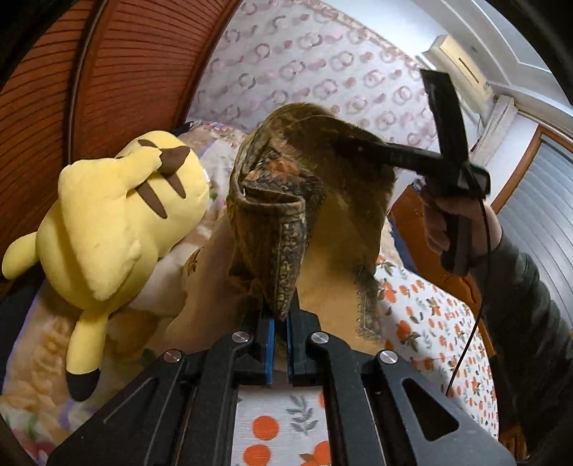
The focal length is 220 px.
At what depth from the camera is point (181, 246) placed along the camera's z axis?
1.527 feet

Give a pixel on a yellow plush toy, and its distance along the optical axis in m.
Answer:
[115,222], 0.195 m

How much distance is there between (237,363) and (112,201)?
233 millimetres

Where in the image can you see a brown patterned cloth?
(287, 186)

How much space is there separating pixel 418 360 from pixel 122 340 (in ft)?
1.388

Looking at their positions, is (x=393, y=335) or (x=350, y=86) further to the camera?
(x=350, y=86)

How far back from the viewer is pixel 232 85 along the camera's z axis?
143.5 centimetres

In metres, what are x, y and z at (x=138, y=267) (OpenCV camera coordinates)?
(-0.196, 0.035, 0.258)

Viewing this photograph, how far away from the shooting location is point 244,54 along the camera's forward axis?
127.0 centimetres

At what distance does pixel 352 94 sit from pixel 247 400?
1.955 metres

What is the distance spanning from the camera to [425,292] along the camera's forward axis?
31.1 cm

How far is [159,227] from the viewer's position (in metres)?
0.299

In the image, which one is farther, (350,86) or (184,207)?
(350,86)

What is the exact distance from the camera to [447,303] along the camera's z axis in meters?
0.335

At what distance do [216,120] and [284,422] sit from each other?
1966 mm

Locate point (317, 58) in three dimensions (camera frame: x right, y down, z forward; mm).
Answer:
(289, -1429, 1280)

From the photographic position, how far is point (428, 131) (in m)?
1.536

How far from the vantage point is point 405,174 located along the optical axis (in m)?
1.848
